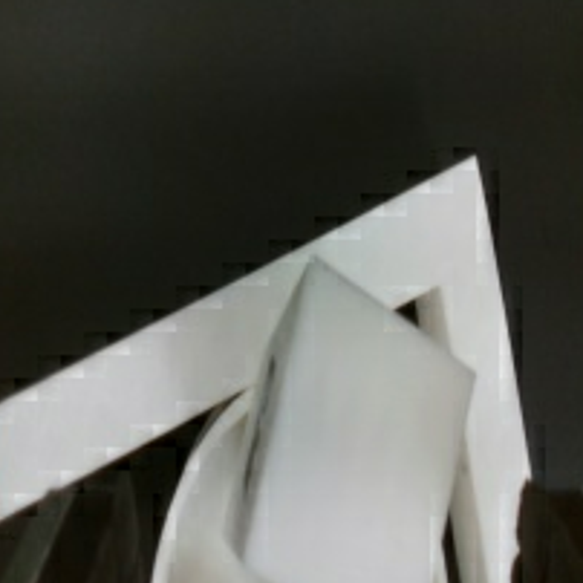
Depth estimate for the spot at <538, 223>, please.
18.8 centimeters
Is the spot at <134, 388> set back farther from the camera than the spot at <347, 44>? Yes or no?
no
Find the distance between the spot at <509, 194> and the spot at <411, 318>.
5.0 centimeters
